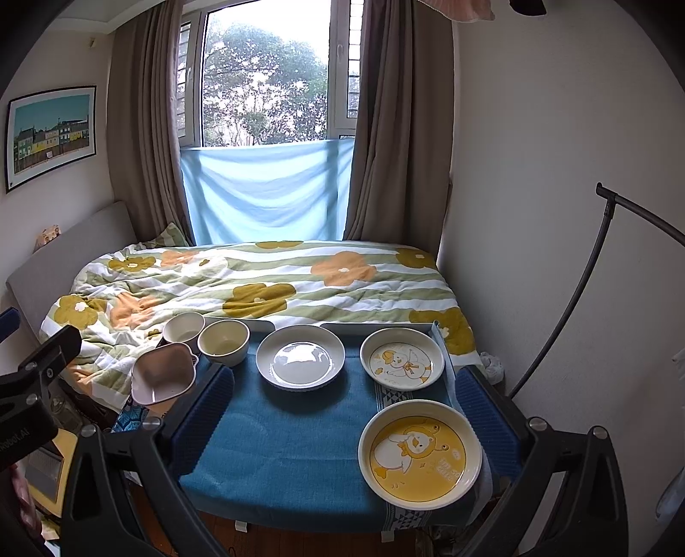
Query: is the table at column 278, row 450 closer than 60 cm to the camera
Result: yes
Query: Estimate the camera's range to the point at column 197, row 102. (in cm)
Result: Its depth is about 116 cm.
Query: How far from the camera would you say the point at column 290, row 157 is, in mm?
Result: 1420 mm.
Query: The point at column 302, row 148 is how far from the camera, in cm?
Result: It's about 140 cm away.
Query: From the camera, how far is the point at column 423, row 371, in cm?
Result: The depth is 51 cm.
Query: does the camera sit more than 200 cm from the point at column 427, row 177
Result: no
